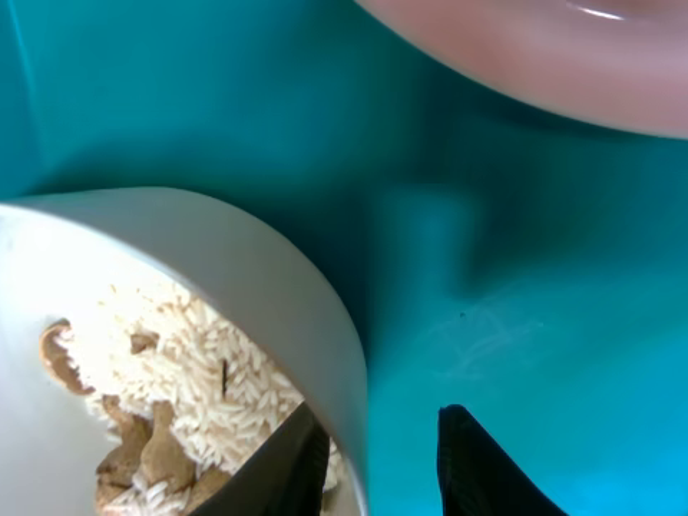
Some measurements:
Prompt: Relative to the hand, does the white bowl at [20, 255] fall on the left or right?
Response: Left

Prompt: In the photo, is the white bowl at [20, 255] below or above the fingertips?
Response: Above

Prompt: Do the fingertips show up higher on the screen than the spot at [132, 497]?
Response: Yes

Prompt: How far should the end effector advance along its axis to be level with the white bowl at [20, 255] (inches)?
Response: 1.3 in

